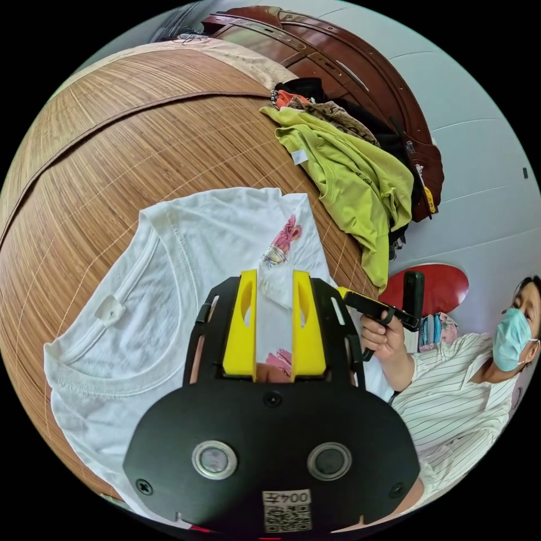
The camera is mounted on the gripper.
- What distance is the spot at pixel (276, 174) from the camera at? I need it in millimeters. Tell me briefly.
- 318 mm.
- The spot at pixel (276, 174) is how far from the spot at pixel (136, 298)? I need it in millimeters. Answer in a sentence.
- I'd say 350 mm.
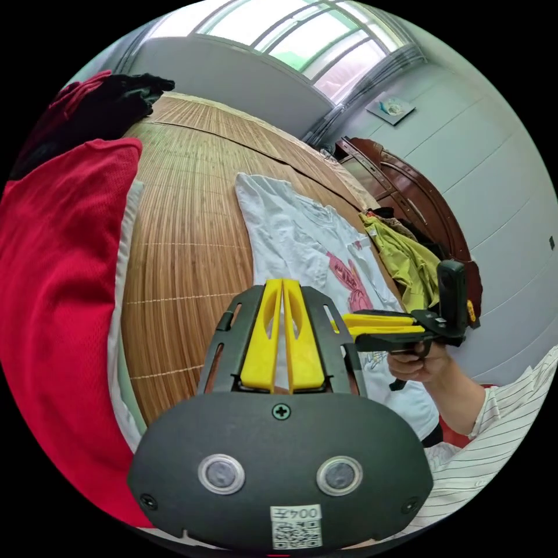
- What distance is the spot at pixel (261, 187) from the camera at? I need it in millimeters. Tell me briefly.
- 367 mm.
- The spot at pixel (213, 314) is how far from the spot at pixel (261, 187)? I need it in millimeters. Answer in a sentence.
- I'd say 333 mm.
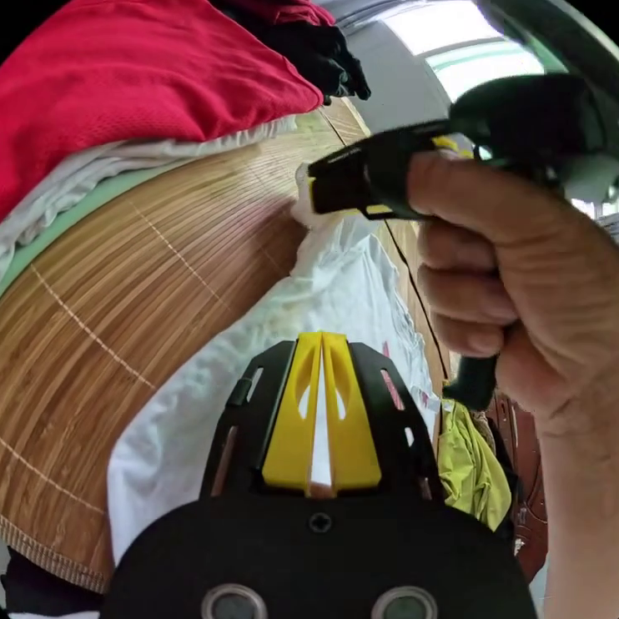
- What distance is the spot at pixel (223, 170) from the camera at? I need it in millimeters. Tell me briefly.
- 217 mm.
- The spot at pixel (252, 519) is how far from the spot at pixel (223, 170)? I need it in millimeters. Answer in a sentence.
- I'd say 274 mm.
